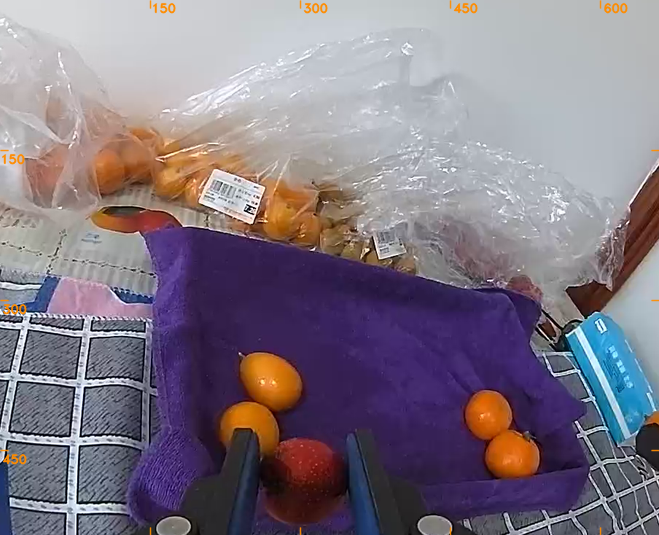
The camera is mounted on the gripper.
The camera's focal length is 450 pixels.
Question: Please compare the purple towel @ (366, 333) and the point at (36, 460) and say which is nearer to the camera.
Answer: The point at (36, 460).

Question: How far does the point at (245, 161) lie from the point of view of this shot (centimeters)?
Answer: 39.9 centimeters.

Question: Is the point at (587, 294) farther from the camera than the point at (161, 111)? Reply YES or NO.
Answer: YES.

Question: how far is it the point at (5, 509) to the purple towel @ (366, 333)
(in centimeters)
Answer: 28.6 centimeters.

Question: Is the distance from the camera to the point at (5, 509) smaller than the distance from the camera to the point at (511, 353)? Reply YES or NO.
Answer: YES.

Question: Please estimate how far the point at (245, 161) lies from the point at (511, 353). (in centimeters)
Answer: 31.0 centimeters.

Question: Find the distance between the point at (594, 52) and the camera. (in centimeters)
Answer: 46.3 centimeters.

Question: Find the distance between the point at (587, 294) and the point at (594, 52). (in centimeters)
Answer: 42.4 centimeters.

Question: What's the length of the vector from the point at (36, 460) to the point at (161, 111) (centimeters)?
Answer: 35.3 centimeters.

